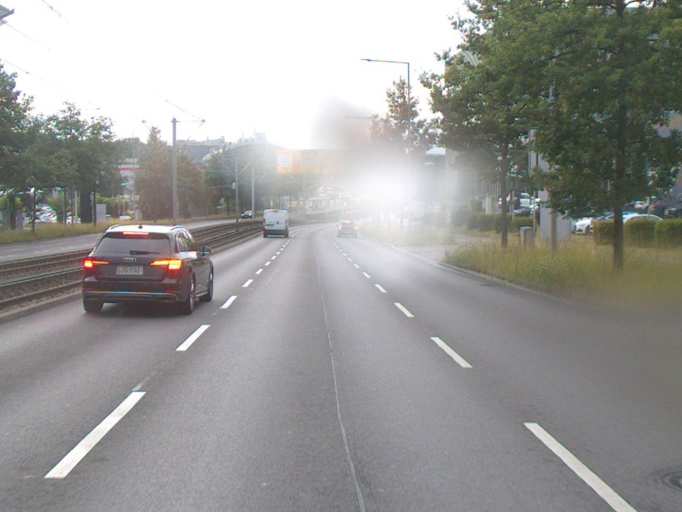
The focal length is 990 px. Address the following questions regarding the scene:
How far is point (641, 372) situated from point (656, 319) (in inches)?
185

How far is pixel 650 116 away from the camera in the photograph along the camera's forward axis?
19956mm

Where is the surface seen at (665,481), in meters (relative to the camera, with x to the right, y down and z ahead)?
(1.98, 1.31, 6.13)

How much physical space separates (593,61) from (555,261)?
26.5 ft

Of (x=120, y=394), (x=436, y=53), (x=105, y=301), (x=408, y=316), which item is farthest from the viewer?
(x=436, y=53)

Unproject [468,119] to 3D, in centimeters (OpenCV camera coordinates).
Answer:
(419, -429, 3258)

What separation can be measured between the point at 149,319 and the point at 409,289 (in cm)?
926

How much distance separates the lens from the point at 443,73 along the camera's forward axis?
1363 inches

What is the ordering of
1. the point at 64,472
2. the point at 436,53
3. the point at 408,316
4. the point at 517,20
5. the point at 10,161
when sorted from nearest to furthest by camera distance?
the point at 64,472
the point at 408,316
the point at 517,20
the point at 436,53
the point at 10,161

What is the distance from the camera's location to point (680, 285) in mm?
18462

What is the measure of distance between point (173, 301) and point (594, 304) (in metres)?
7.79

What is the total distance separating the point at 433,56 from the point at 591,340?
70.8ft

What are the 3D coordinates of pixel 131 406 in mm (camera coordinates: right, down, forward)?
(-1760, 1202, 8372)

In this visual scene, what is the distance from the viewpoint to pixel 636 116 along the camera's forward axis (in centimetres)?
1911

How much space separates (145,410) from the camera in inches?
319

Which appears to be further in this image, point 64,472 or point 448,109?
point 448,109

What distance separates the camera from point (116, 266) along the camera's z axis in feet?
48.6

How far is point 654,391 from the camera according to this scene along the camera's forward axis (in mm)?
9377

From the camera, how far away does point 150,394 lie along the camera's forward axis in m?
8.97

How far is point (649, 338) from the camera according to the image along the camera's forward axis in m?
13.8

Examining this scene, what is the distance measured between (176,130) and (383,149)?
16623 millimetres

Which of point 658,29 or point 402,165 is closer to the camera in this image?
point 658,29

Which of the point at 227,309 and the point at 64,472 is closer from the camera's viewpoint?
the point at 64,472
